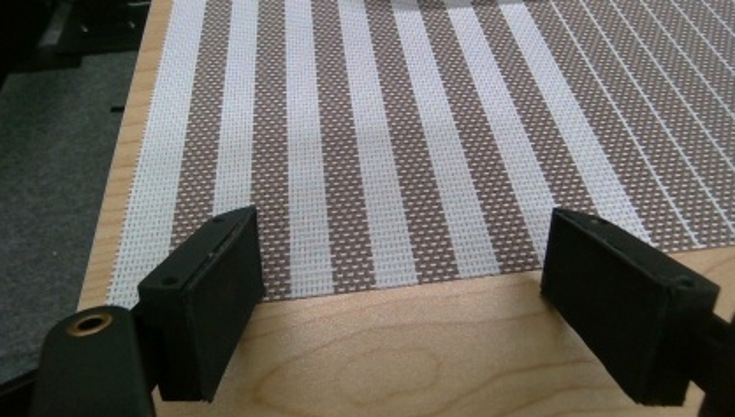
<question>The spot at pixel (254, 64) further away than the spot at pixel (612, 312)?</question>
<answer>yes</answer>
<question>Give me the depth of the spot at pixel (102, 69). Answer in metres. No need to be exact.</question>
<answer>1.08</answer>
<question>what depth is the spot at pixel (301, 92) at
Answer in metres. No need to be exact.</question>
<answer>0.14</answer>
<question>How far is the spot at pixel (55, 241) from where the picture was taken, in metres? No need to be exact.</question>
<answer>0.82</answer>
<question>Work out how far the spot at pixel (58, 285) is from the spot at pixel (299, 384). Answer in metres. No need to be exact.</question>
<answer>0.92</answer>
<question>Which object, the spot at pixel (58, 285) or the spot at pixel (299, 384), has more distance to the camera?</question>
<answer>spot at pixel (58, 285)</answer>
